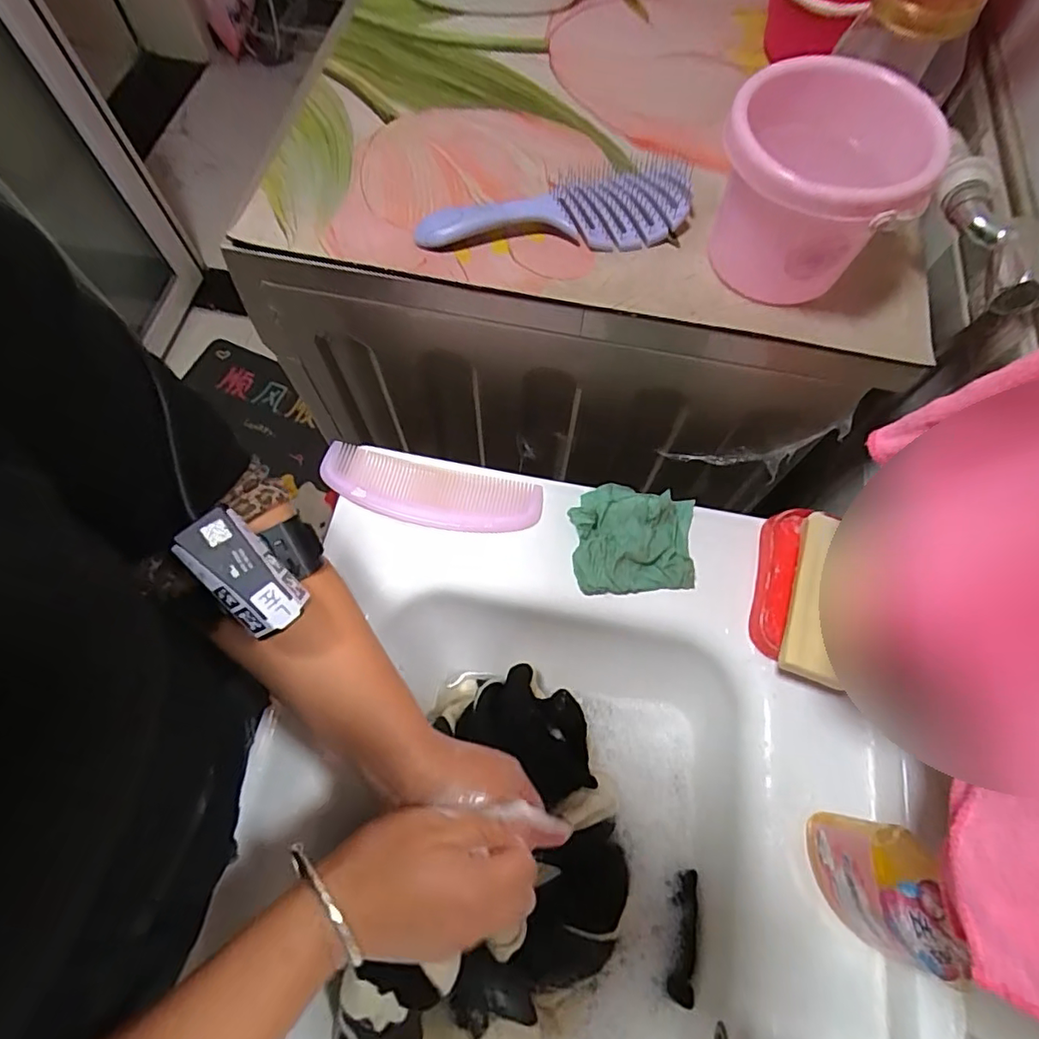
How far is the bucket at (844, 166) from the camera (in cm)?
39.8
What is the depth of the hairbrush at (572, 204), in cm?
45.1
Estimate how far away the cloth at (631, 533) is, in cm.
49.1
